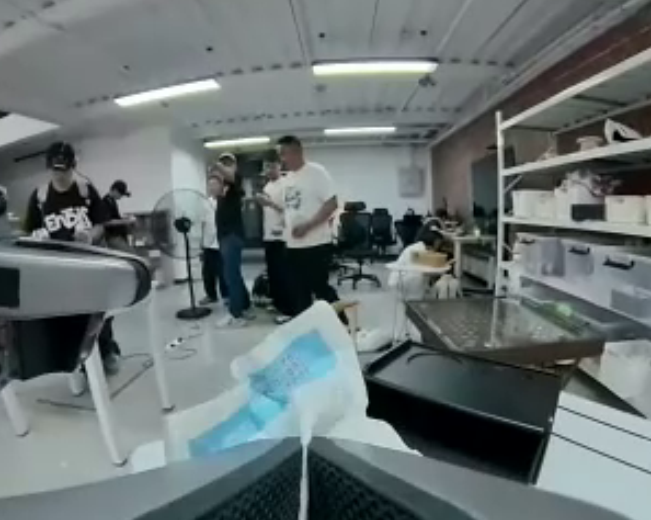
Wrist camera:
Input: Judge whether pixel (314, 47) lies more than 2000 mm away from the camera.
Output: yes
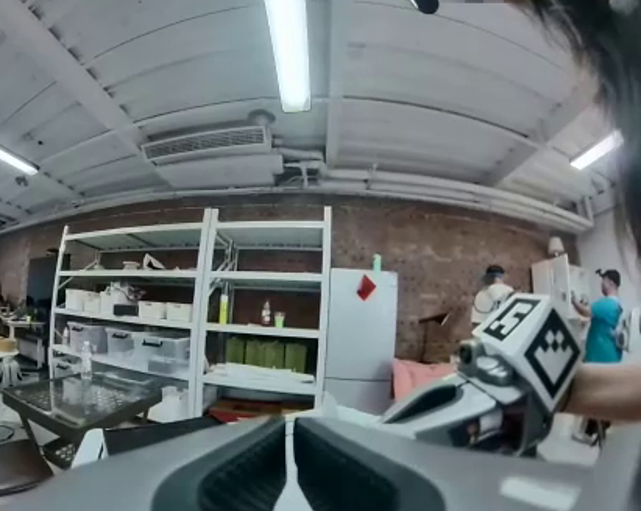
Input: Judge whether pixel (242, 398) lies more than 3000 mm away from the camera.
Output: no
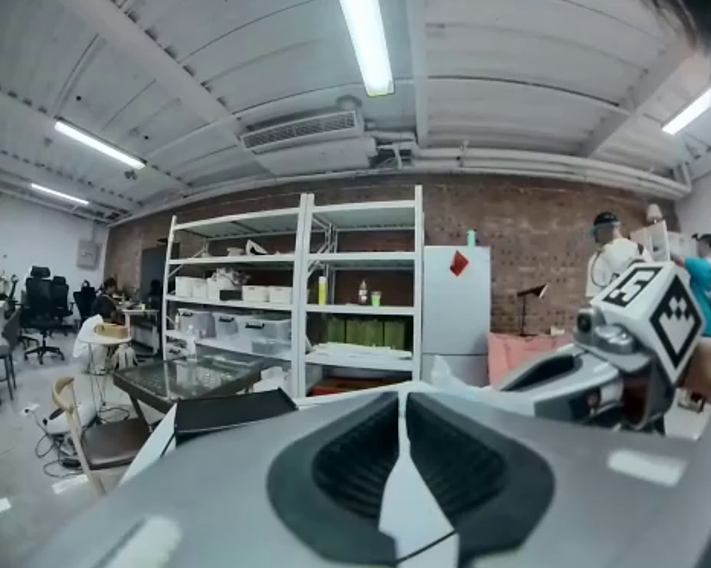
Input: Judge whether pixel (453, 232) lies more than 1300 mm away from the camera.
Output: yes
